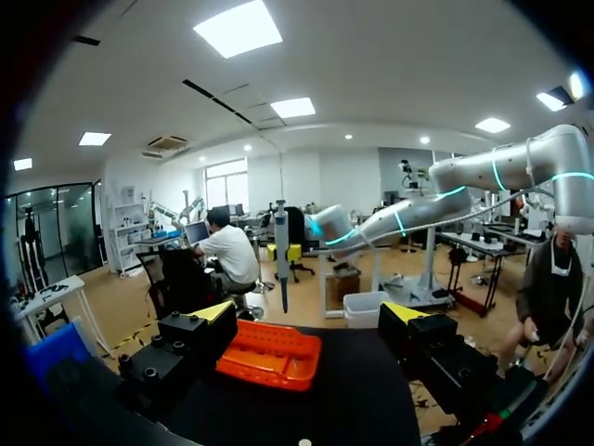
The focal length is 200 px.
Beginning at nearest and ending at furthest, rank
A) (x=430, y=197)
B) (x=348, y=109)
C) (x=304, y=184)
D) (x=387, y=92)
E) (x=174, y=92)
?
(x=430, y=197) → (x=174, y=92) → (x=387, y=92) → (x=348, y=109) → (x=304, y=184)

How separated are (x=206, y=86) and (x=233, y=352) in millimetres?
2564

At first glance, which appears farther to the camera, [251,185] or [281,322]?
[251,185]

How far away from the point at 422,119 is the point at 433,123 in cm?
29.6

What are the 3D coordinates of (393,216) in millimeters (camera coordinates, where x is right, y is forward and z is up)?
(249, 522, 44)

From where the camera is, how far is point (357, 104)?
253.9 centimetres

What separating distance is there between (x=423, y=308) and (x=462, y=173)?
6.264ft

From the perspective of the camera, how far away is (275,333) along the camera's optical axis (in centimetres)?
47.2

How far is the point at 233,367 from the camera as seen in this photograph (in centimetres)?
34.7

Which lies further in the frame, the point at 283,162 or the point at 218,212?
the point at 283,162

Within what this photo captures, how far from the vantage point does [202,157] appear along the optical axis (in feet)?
14.356

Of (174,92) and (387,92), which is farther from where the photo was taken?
(387,92)

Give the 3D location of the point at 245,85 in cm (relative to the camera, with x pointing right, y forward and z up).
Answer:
(-73.8, 181.2, 178.5)

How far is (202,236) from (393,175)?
15.630 ft

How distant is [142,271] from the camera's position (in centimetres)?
296.6

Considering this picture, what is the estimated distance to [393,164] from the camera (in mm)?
4769

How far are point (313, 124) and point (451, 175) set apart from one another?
136.47 inches

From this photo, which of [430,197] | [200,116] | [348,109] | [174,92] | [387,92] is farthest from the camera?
[348,109]

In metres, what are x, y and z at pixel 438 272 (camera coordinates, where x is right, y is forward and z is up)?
(2.142, 2.635, -0.653)

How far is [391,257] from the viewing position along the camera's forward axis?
359.2cm

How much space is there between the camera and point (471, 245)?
1.444m

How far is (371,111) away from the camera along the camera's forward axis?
2.730 m

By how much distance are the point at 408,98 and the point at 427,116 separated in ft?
2.536
